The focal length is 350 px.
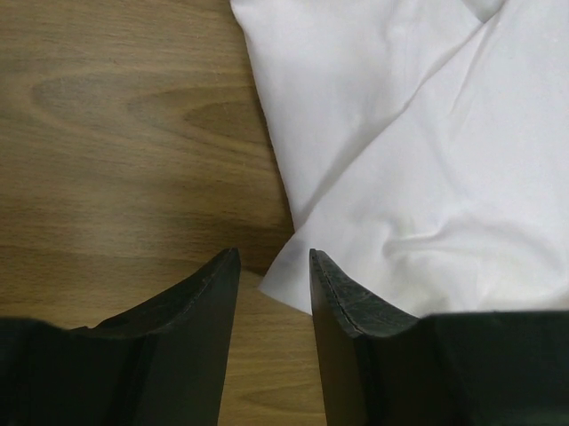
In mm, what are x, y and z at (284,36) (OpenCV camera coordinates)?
(-1, -71, 135)

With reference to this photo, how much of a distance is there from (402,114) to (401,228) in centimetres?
5.3

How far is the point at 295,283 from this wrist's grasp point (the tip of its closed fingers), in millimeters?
26

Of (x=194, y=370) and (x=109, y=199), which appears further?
(x=109, y=199)

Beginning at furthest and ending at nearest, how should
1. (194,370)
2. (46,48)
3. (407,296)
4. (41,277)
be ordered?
(407,296) > (41,277) > (46,48) > (194,370)

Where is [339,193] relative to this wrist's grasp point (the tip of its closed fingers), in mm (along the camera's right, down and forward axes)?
(29, -27, 8)

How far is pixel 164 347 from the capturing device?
61mm

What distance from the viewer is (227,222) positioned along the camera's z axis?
0.527 ft

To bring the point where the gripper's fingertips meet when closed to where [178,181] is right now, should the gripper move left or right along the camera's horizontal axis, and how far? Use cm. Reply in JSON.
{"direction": "left", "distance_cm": 4.1}

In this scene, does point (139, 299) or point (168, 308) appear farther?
point (139, 299)

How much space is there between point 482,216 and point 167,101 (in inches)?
6.20

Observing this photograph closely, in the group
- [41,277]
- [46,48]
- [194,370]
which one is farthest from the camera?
[41,277]

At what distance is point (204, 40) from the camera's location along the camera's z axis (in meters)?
0.138

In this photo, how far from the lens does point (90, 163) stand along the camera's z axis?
14.2 centimetres

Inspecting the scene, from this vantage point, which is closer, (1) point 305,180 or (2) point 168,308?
(2) point 168,308

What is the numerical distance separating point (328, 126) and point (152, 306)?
101 millimetres

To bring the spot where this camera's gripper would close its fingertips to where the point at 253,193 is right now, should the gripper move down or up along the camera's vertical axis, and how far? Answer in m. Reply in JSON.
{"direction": "up", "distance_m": 0.028}

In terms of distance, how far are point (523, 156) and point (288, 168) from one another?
0.117 meters

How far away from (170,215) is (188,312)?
0.271ft

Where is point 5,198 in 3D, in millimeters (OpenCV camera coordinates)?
(-114, -8, 139)

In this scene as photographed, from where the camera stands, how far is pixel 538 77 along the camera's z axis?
159 millimetres

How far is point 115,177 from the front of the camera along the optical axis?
5.72 inches

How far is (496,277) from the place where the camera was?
18.3 centimetres

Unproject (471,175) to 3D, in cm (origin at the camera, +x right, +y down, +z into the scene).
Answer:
(8.9, -2.1, 16.6)

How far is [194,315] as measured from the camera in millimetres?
81

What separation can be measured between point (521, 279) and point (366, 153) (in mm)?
115

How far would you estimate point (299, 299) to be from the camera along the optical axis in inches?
6.71
